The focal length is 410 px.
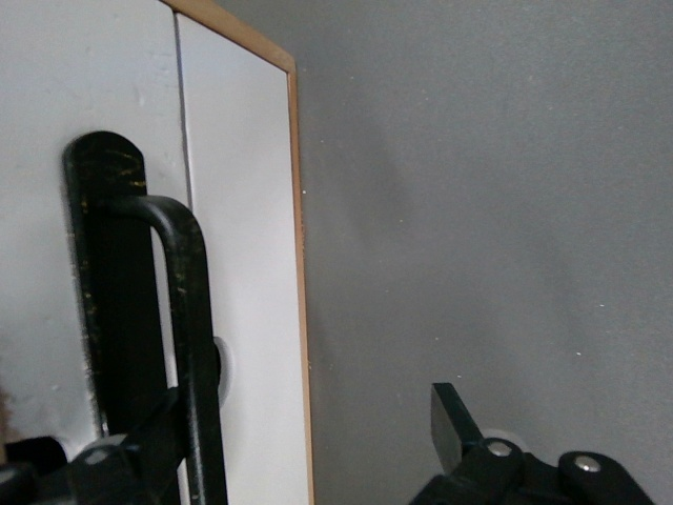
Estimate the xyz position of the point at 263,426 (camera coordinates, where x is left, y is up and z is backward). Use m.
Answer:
(0.046, -0.102, -0.244)

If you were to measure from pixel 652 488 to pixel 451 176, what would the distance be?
0.734 ft

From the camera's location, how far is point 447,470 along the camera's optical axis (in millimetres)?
125

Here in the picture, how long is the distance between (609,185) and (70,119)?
255 mm

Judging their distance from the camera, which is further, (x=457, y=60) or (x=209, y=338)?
(x=457, y=60)

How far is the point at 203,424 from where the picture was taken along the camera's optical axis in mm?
138

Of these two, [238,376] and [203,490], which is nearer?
[203,490]

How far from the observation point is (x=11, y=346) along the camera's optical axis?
0.110m

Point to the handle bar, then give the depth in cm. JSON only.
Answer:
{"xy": [188, 347], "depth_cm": 13.2}

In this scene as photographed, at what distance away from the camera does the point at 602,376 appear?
243mm

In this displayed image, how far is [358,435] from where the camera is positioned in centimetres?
30.4

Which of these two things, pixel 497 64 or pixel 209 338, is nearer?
pixel 209 338

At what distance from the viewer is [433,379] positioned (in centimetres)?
27.8

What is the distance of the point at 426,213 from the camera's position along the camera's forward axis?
26.1cm

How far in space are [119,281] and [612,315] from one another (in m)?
0.255

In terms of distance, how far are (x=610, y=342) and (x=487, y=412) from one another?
0.087 meters

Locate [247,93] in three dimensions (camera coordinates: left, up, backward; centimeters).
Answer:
(4.9, 8.8, -21.8)

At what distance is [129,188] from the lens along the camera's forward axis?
14.3cm
